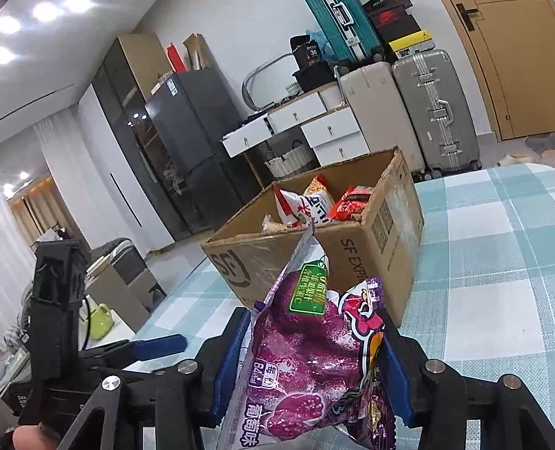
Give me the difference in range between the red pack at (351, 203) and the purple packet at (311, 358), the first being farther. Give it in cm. 16 cm
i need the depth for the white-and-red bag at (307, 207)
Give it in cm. 28 cm
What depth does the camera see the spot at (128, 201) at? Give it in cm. 313 cm
